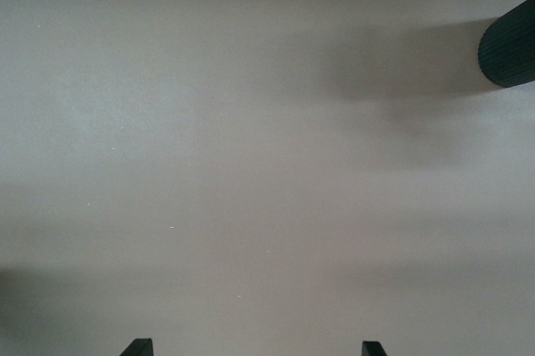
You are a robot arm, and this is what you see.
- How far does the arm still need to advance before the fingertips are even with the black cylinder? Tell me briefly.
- 24.8 cm in the pointing direction.
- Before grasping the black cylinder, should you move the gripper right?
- Yes.
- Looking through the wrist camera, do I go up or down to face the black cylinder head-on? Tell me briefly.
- Up, in the camera frame.
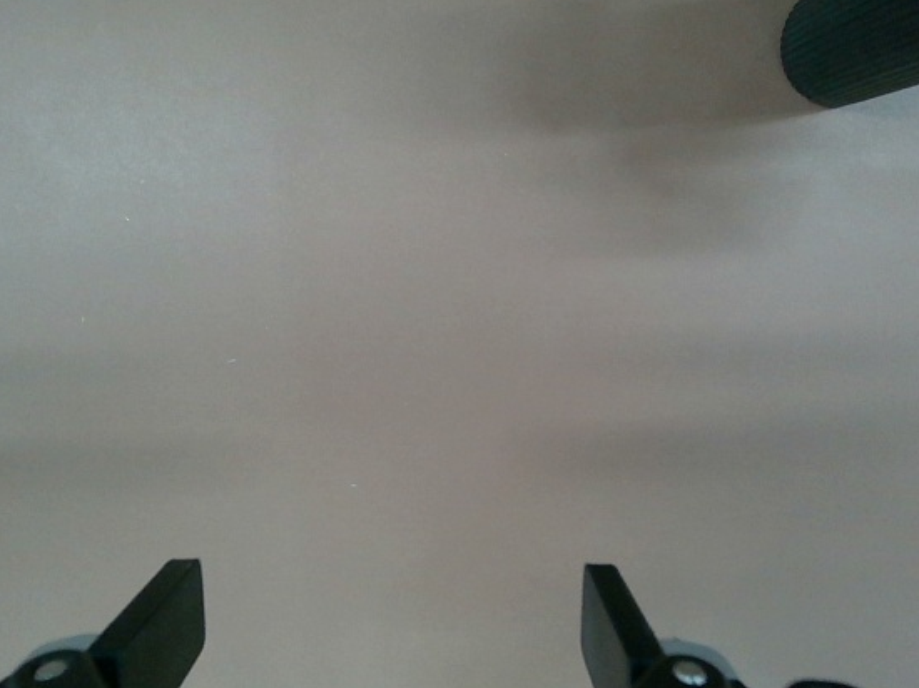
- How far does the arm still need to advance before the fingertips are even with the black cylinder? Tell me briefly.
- 23.9 cm in the pointing direction.
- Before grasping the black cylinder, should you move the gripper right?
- Yes.
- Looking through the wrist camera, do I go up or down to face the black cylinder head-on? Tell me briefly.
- Up, in the camera frame.
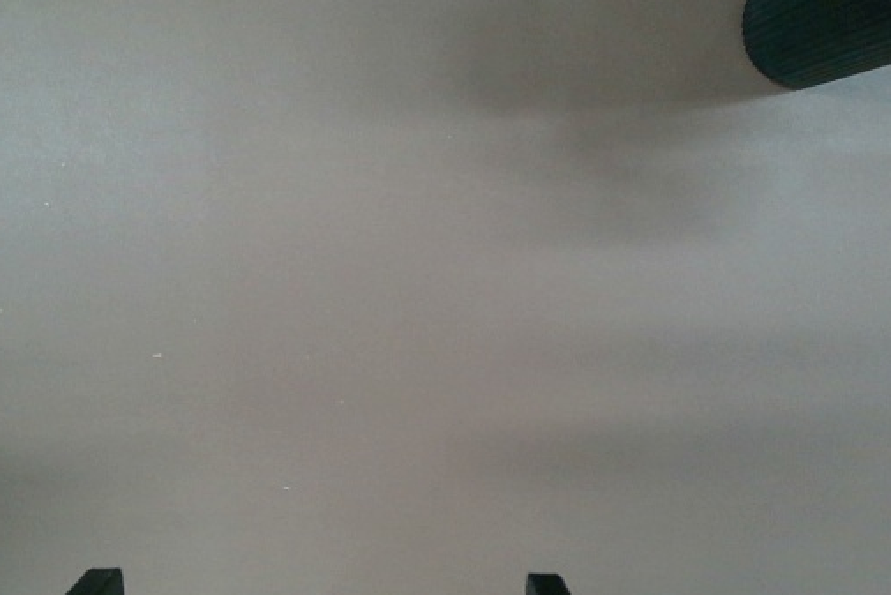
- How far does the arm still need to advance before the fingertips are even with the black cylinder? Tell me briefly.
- 24.9 cm in the pointing direction.
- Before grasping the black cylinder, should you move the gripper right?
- Yes.
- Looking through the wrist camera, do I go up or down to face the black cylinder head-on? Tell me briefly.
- Up, in the camera frame.
